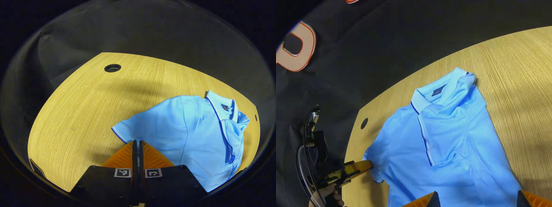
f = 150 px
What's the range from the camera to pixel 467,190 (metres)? 0.173 meters
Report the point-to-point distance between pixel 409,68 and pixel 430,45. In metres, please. 0.130 meters
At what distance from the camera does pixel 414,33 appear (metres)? 0.437 meters
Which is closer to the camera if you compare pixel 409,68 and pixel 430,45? pixel 430,45
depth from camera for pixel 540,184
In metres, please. 0.110 meters
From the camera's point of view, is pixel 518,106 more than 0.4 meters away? no
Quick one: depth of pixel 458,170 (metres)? 0.206 meters
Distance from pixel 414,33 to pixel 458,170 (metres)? 0.446 meters
